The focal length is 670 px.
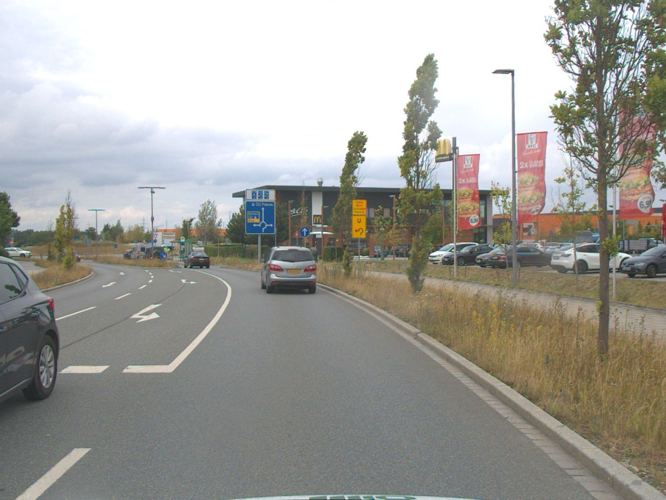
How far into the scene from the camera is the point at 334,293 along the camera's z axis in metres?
23.1

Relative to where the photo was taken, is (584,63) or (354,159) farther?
(354,159)

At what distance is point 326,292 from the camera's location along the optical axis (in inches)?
933

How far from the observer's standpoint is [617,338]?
834cm

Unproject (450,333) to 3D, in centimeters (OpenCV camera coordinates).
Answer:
(189, 127, 1083)

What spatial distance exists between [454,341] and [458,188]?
28.6 metres

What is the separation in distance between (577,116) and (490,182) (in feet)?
90.4

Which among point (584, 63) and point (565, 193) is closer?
point (584, 63)

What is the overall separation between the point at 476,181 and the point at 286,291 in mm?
16850

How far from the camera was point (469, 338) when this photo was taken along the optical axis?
998cm

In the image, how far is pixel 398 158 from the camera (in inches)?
741

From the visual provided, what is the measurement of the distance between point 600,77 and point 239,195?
48599mm

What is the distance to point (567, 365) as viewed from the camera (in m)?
7.26

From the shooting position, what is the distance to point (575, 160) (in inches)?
322

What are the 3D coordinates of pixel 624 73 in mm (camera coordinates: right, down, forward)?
(3585, -2067, 8301)

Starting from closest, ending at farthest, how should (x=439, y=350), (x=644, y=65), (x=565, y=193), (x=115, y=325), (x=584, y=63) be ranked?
1. (x=644, y=65)
2. (x=584, y=63)
3. (x=439, y=350)
4. (x=115, y=325)
5. (x=565, y=193)

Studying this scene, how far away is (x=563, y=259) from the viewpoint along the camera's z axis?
36.8m

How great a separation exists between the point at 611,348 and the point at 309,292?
16092mm

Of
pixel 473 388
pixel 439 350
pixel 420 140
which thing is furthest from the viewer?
pixel 420 140

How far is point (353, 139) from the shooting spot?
97.5 feet

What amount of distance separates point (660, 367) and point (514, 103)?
17010 millimetres

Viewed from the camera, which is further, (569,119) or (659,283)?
(659,283)

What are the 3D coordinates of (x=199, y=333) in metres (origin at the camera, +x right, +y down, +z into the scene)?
(-2.33, 1.39, 11.69)
